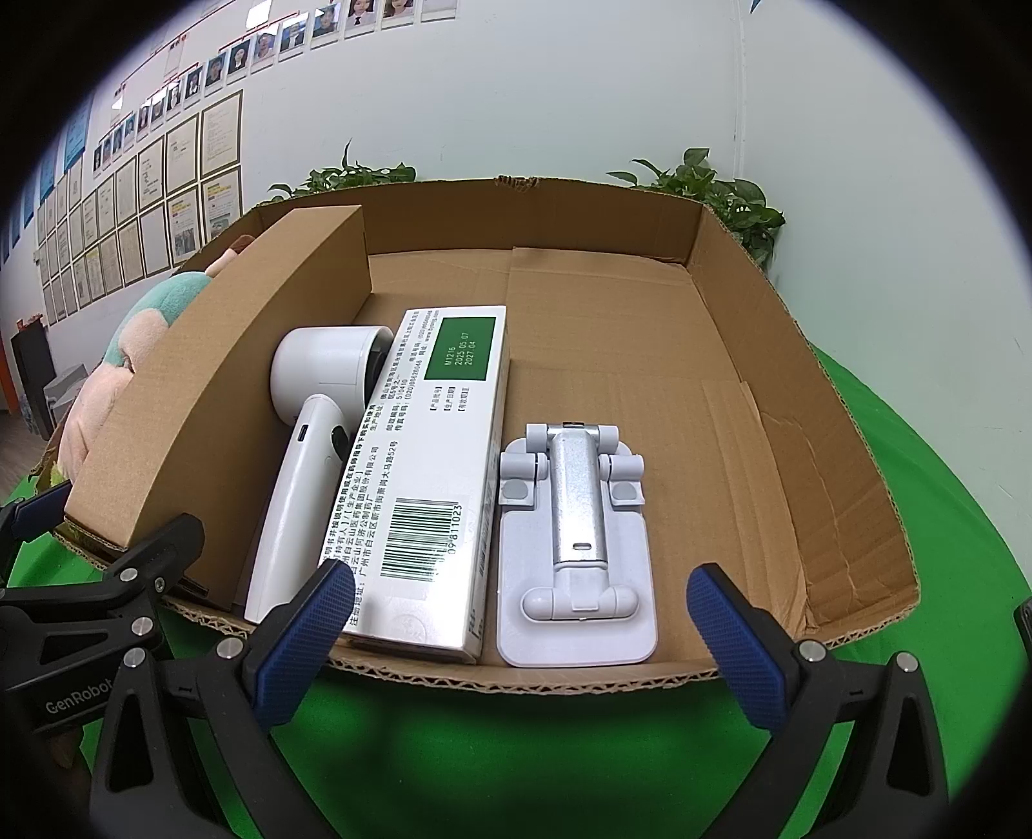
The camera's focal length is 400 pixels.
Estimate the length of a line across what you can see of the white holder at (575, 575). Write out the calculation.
Actual size ≈ 6.3 cm
Edges: (500, 545), (647, 545)
Size in pixels = 647 - 500 = 147 px
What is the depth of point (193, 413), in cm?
12.9
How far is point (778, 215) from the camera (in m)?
0.782
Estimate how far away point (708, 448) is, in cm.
22.7
